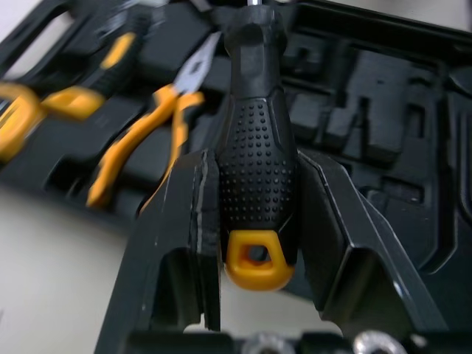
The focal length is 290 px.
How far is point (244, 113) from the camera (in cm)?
8.2
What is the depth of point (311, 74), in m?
0.226
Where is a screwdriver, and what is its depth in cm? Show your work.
Pixel: (256, 153)
Edges: (218, 146), (294, 143)
Apparent size = √((294 − 218)² + (146 − 143)²) = 76 px
True size ≈ 2.1 cm
Distance from the camera = focal length × true size / apparent size = 290 × 2.1 / 76 = 8.0 cm
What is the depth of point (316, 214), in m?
0.067
